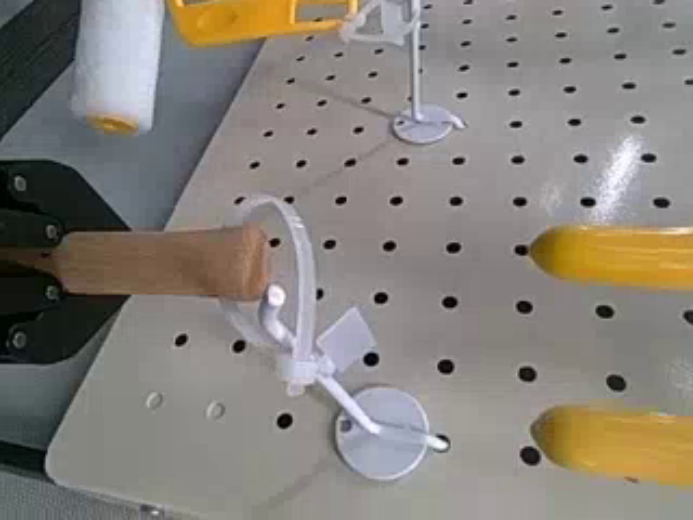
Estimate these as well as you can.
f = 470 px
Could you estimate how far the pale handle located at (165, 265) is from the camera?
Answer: The depth is 10.9 centimeters.
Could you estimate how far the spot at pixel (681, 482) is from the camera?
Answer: The depth is 7.7 centimeters.
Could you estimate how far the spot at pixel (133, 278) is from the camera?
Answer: The depth is 11.0 centimeters.
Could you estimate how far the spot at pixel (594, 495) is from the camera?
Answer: The depth is 14.8 centimeters.
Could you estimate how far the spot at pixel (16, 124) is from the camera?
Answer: The depth is 42.3 centimeters.
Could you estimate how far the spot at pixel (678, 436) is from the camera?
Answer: The depth is 7.8 centimeters.
